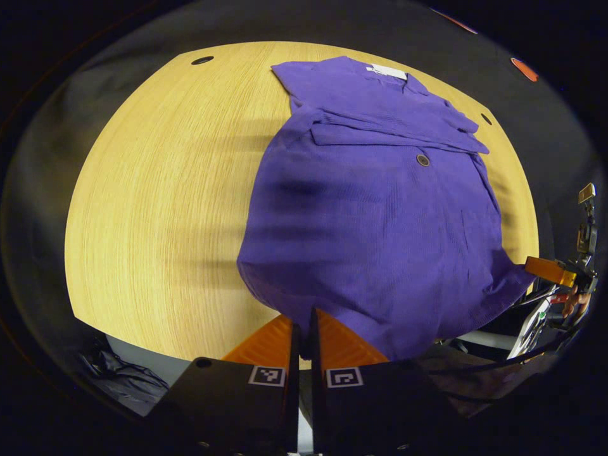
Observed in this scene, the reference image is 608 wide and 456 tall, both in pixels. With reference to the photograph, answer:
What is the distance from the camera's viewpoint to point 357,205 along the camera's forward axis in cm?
23.1

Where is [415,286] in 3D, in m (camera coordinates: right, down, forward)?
(0.141, 0.084, 0.220)

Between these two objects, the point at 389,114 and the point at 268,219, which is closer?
the point at 268,219

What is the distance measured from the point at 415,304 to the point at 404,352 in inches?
3.10

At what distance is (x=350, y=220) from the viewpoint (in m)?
0.225

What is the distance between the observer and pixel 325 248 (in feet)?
0.724

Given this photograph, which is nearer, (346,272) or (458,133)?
(346,272)

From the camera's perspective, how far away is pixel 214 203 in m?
0.220

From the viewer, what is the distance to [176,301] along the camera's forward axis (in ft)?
0.634

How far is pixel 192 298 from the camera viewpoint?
0.197 metres

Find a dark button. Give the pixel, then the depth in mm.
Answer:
(422,160), 254 mm

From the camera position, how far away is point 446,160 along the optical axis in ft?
0.858

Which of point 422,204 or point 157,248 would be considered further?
point 422,204

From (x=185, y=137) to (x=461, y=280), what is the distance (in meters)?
0.476

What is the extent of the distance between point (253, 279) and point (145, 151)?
0.280 meters

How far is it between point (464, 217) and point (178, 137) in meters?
0.462

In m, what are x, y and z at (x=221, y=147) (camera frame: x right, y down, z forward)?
(-0.109, -0.123, 0.236)

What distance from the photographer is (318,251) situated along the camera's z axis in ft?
0.722
